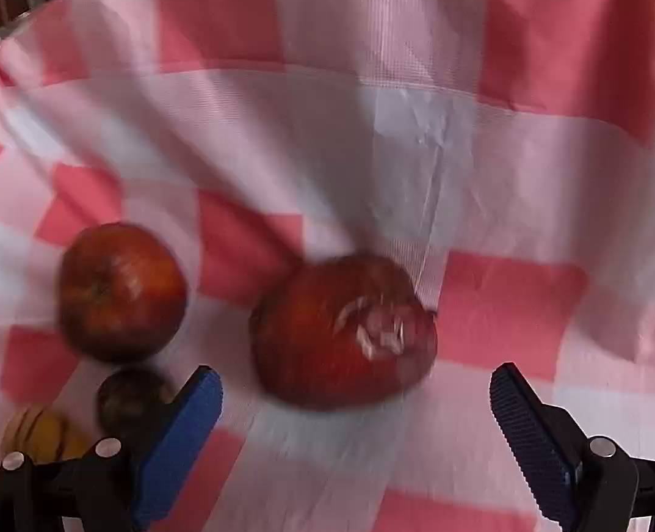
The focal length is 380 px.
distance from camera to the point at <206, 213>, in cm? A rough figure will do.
around 16 centimetres
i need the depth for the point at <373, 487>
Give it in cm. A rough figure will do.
around 11 centimetres
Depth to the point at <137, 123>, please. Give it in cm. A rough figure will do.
around 14 centimetres
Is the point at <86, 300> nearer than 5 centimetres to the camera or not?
no
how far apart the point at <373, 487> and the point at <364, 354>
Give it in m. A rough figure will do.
around 0.05 metres
